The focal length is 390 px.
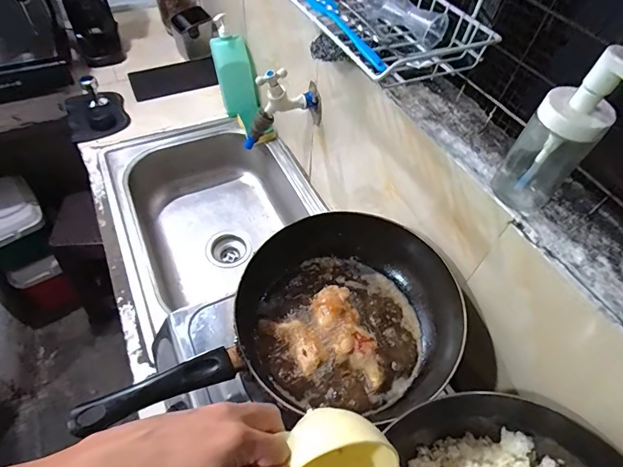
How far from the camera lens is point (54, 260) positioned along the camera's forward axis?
1.329m

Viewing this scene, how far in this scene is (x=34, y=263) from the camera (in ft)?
4.297

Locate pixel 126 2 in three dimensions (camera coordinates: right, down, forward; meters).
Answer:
(-0.689, -0.857, 1.446)

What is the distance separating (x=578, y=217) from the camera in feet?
1.401

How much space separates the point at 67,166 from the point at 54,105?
514mm

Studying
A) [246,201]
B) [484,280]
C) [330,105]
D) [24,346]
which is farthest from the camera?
[24,346]

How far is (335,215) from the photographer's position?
577mm

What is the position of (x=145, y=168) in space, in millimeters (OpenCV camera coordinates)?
(-410, -161, 961)

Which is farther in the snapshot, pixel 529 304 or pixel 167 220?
pixel 167 220

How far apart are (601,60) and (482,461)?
0.403 m

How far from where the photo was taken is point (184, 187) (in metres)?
1.051

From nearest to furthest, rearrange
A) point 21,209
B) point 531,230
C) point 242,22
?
point 531,230 → point 242,22 → point 21,209

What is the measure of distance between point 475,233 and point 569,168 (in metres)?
0.124

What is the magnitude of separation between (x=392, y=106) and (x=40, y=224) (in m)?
1.191

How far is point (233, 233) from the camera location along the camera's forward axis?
1.016 meters

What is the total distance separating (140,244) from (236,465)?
2.286 feet

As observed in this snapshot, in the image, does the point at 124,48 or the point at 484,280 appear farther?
the point at 124,48

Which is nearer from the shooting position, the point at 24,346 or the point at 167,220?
the point at 167,220

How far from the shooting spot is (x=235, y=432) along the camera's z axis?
25.4 centimetres

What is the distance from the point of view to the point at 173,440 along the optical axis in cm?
24.8

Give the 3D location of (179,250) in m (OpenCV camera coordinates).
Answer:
(-0.326, 0.043, 0.962)

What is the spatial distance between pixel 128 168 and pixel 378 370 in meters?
0.744

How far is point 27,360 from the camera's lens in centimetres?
137.7
